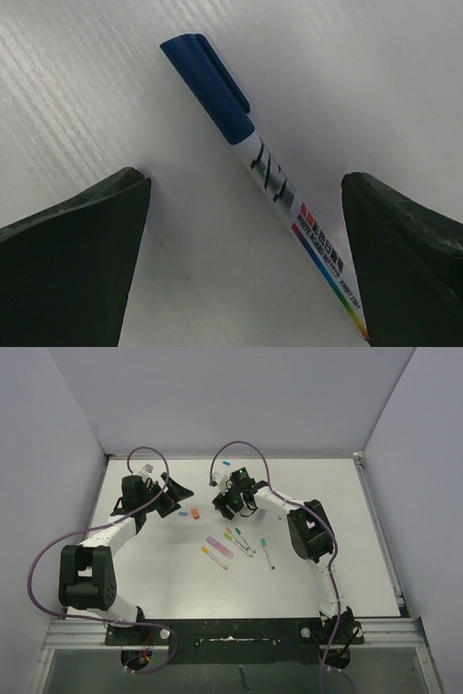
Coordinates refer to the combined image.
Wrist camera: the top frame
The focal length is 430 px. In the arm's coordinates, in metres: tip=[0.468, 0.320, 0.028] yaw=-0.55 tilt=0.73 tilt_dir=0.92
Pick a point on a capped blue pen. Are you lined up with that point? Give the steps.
Capped blue pen: pixel (270, 176)
Where the gripper would land if lowered vertically: (242, 171)
Gap right in the image ≈ 0.009 m
Gap up in the image ≈ 0.001 m
Image right, in the arm's axes = (cos(yaw), sin(yaw)) = (cos(-0.55), sin(-0.55)) = (0.853, -0.523)
Image up, in the arm's axes = (-sin(yaw), cos(yaw)) = (0.523, 0.853)
Move = gap right × image right + gap up × image up = 0.009 × (0.853, -0.523) + 0.001 × (0.523, 0.853) = (0.008, -0.004) m
New position = tip + move = (0.468, 0.320) + (0.008, -0.004) = (0.476, 0.316) m
Distance to move = √(0.008² + (-0.004)²) = 0.009 m
Lined up (within 0.02 m)? 0.009 < 0.02, so yes
